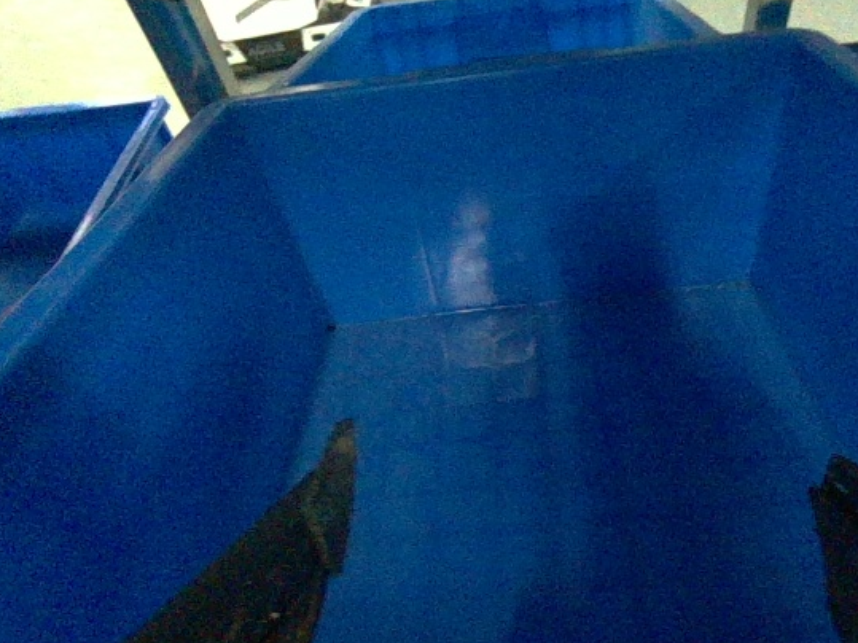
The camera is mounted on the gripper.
How much lateral travel brings the tool tip in line with the blue bin at (604,315) in metres? A rough figure will do. Answer in a sentence.
Seen from the wrist camera, the blue bin at (604,315) is offset from the fingertips by 0.05 metres to the right.
What's the depth to the blue bin at (604,315) in metres? A rough figure will do. Answer in a sentence.
The range from the camera to the blue bin at (604,315) is 0.44 metres.
